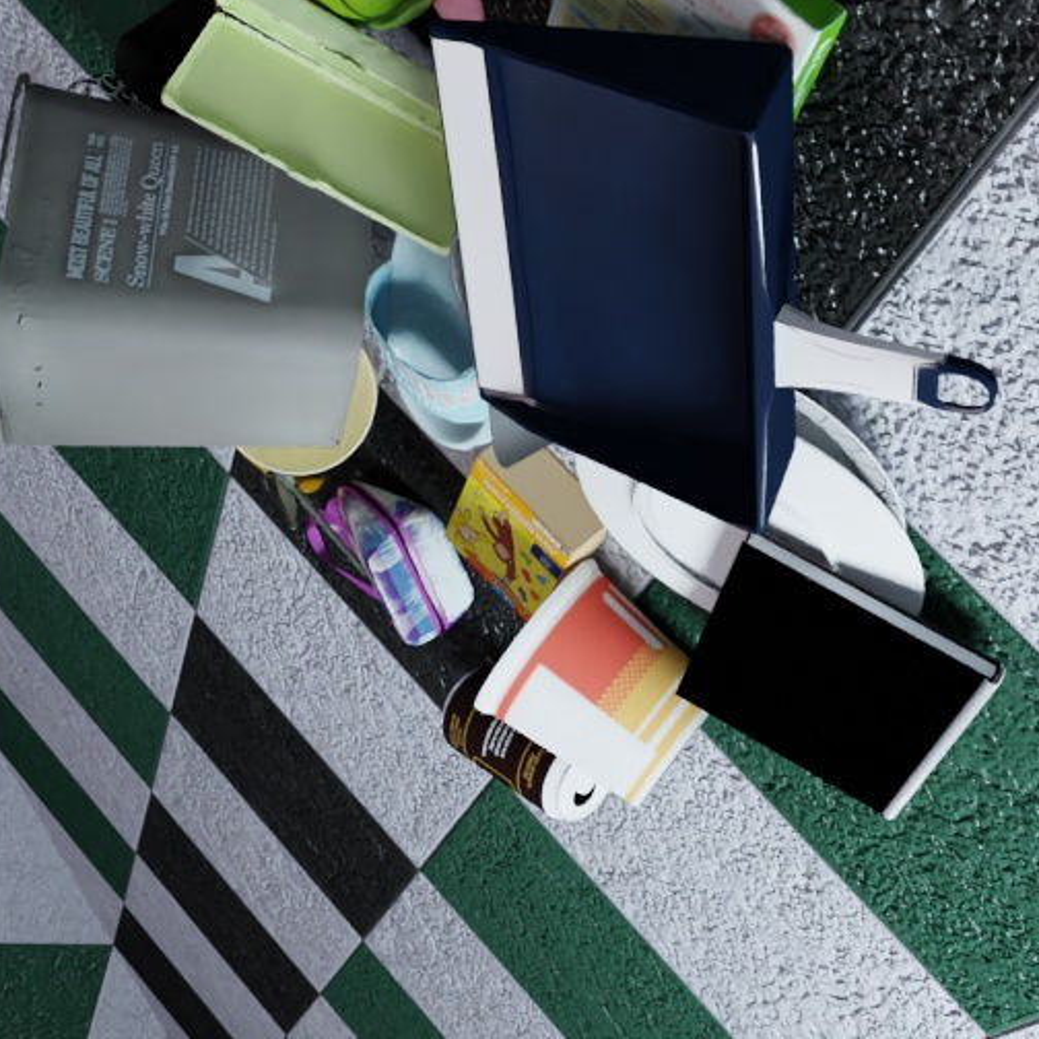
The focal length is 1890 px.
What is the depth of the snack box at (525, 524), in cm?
127.0
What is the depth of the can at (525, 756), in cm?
142.9
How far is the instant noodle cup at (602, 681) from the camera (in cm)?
123.6
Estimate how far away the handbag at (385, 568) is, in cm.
148.2
